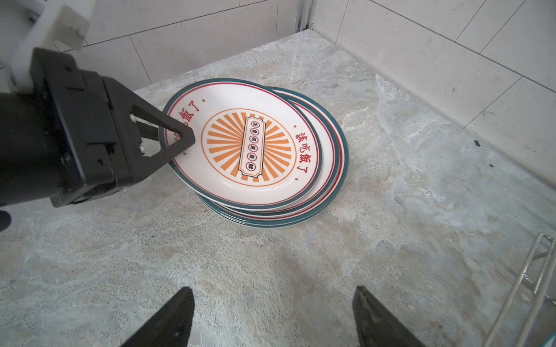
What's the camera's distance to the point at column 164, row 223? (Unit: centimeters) 21.6 cm
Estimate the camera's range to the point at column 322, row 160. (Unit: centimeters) 23.1 cm
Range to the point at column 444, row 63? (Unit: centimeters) 32.3 cm
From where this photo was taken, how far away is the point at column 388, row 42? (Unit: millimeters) 371 mm
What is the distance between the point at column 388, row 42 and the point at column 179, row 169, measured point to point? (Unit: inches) 17.2 in
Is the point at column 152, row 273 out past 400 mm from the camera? No
